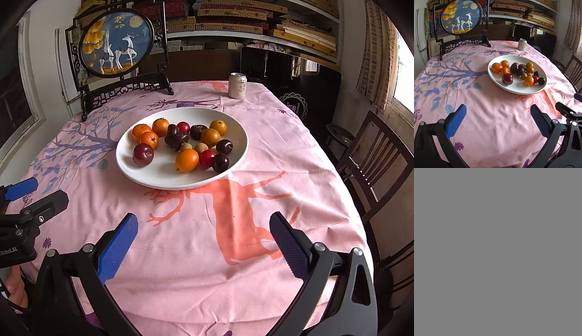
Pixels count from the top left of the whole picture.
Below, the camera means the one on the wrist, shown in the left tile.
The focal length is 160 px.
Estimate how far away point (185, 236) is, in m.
0.20
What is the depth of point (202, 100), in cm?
50.6
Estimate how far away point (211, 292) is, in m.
0.14
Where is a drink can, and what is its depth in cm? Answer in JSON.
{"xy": [236, 85], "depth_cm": 49.1}
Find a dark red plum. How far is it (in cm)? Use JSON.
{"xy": [142, 154], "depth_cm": 25.6}
